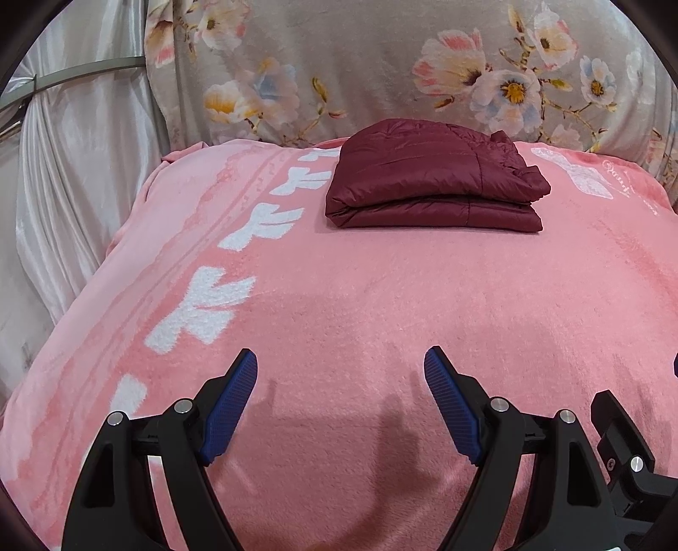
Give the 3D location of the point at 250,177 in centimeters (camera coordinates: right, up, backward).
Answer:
(-17.0, 20.0, -44.3)

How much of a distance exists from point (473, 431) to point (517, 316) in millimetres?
131

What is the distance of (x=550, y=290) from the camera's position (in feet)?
0.55

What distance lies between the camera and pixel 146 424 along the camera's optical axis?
0.06 meters

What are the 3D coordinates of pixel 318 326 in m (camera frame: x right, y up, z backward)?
(-0.016, -0.030, -0.184)

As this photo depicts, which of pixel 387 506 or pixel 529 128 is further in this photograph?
pixel 529 128

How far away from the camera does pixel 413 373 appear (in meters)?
0.14

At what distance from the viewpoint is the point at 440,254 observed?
22.5 centimetres

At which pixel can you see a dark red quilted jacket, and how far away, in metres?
[432,178], 0.233 metres

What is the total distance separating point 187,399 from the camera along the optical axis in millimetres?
71

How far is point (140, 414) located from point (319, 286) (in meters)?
0.18

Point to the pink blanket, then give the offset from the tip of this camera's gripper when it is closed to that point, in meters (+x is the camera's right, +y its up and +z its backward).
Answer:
(382,305), offset (0.030, 0.019, -0.059)

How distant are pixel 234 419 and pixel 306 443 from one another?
0.06 metres

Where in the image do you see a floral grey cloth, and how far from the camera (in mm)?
(382, 64), 409 mm

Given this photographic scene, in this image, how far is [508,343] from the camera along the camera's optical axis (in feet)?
0.47

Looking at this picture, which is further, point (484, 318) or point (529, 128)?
point (529, 128)

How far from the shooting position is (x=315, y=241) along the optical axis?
27.5cm

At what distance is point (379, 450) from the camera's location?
0.374ft

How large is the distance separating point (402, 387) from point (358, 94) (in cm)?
60.0

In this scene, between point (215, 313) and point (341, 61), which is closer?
point (215, 313)

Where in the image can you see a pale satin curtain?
(76, 170)
